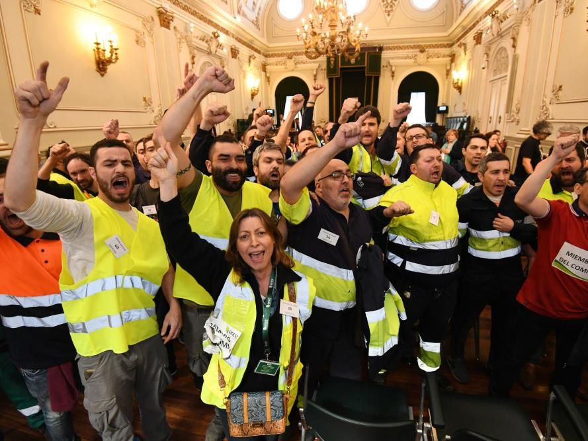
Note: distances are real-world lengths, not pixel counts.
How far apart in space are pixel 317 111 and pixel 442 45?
5.46 metres

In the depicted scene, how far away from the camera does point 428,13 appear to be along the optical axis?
1266 cm

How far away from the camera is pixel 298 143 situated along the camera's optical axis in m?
3.53

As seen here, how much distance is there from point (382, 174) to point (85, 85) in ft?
16.9

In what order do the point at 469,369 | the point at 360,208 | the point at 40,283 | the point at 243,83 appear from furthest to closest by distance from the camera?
the point at 243,83, the point at 469,369, the point at 360,208, the point at 40,283

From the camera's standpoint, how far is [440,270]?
2111mm

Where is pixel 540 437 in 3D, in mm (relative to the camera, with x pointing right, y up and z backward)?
(1114, -982, -1488)

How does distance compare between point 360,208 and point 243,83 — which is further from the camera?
point 243,83

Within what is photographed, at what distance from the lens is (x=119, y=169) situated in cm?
154

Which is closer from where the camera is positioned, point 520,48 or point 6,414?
point 6,414

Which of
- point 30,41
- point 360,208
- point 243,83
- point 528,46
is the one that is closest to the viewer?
point 360,208

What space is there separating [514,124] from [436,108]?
6.79 meters

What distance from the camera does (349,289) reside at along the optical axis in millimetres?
1784

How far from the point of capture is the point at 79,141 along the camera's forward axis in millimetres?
5168

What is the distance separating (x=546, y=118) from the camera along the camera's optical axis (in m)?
6.29

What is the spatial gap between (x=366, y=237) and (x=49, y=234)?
1.63 meters

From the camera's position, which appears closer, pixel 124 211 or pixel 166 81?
pixel 124 211

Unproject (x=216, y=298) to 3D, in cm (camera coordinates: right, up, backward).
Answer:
(-40, -40, -166)

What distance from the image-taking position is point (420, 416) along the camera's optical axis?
1641 mm

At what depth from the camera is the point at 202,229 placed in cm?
176

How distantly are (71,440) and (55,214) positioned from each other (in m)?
1.45

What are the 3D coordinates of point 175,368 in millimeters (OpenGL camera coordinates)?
(-971, -1212, -2637)

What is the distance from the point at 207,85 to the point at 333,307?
1.30m
